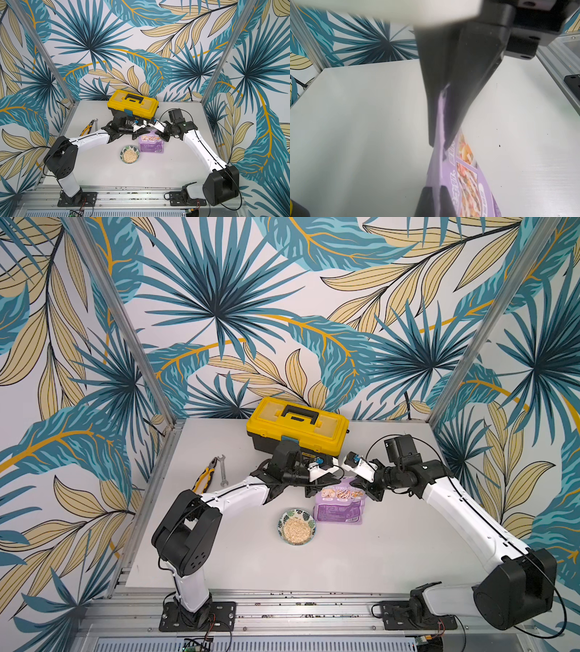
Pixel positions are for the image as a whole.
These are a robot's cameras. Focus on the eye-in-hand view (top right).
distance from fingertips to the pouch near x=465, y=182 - 52 mm.
